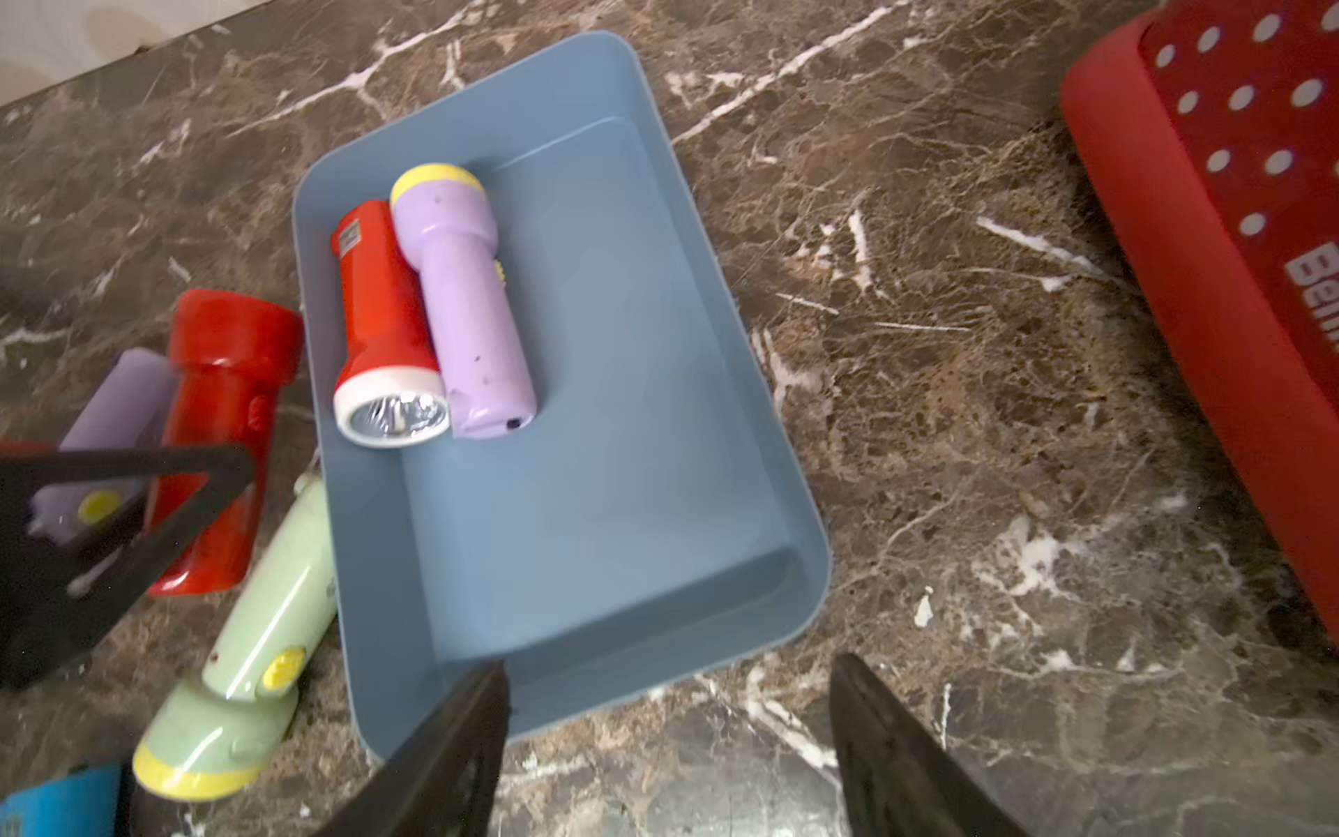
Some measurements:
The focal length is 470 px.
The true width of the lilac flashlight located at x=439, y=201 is 4 cm.
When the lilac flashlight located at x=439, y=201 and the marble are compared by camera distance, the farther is the lilac flashlight.
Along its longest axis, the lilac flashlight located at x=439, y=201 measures 12 cm.
